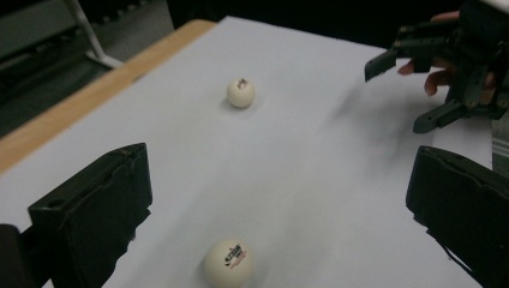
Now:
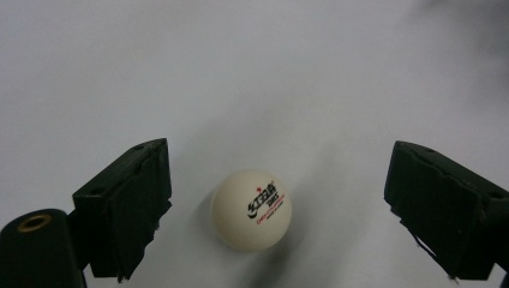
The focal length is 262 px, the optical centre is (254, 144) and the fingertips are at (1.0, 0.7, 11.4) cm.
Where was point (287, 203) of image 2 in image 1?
[248, 256]
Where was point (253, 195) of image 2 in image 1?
[227, 252]
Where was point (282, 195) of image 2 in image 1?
[245, 251]
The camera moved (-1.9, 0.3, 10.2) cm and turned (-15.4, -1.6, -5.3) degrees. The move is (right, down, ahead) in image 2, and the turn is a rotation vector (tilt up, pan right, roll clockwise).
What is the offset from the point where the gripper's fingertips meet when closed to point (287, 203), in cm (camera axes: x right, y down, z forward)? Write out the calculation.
Match in image 1: (248, 256)
Lens distortion: small
Without the rotation = (248, 256) rotated by (15.4, 1.6, 5.3) degrees = (249, 179)
Disparity in x = 249 - 287 = -38 px
Pixels from centre = 249 - 254 = -5 px
Depth = (focal length × move right - pixels from centre × move ahead) / disparity = (262 × (-1.9) - (-5) × 10.2) / (-38) = (-497.8 - (-51)) / (-38) = -446.8 / (-38) = 11.8 cm
Right of the camera = (x - centre x) × depth / focal length = (287 - 254) × 11.8 / 262 = 1.5 cm
Down from the camera = (y - centre y) × depth / focal length = (203 - 144) × 11.8 / 262 = 2.7 cm
Offset = (right, down, depth) - fingertips = (1.5, 2.7, 11.8) - (1.0, 0.7, 11.4) = (0.5, 2.0, 0.4) cm
Between the fingers? no
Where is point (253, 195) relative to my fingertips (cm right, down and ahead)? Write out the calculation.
Match in image 1: (227, 252)
Lens distortion: small
Without the rotation = (227, 252) rotated by (15.4, 1.6, 5.3) degrees = (230, 174)
Disparity in x = 230 - 253 = -23 px
Pixels from centre = 230 - 254 = -24 px
Depth = (focal length × move right - pixels from centre × move ahead) / disparity = (262 × (-1.9) - (-24) × 10.2) / (-23) = (-497.8 - (-244.8)) / (-23) = -253 / (-23) = 11.0 cm
Right of the camera = (x - centre x) × depth / focal length = (253 - 254) × 11.0 / 262 = 0.0 cm
Down from the camera = (y - centre y) × depth / focal length = (195 - 144) × 11.0 / 262 = 2.1 cm
Offset = (right, down, depth) - fingertips = (0.0, 2.1, 11.0) - (1.0, 0.7, 11.4) = (-1.0, 1.4, -0.4) cm
Between the fingers? maybe
